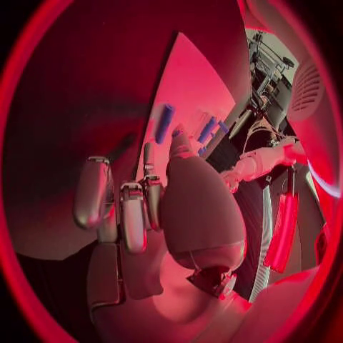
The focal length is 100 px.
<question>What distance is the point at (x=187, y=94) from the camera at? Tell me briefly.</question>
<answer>12.7 cm or so.</answer>
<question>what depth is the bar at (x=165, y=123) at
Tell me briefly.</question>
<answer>Estimated at 12.2 cm.</answer>
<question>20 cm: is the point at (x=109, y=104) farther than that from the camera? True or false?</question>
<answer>False</answer>
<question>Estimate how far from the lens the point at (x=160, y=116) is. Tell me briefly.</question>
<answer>Roughly 12.4 cm.</answer>
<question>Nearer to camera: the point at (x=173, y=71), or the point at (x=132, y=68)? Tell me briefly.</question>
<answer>The point at (x=132, y=68), by the look of it.</answer>
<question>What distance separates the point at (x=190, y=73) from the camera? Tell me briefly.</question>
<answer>10.2 cm, roughly.</answer>
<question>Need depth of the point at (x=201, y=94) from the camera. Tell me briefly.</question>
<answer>Roughly 14.5 cm.</answer>
